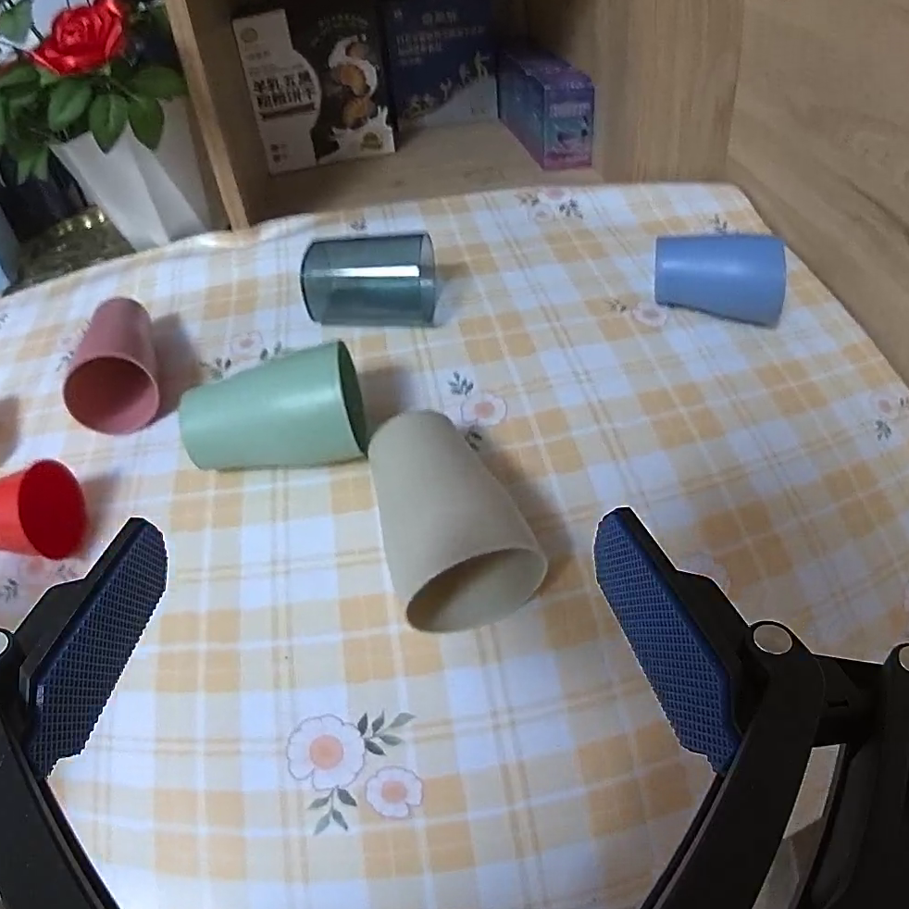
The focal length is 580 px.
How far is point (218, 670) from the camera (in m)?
0.27
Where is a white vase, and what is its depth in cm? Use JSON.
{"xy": [150, 193], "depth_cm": 52.5}
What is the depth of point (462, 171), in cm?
67.0
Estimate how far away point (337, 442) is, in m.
0.32
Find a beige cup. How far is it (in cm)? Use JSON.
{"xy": [464, 557], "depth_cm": 22.7}
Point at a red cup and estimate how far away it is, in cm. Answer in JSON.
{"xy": [31, 511], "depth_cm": 30.0}
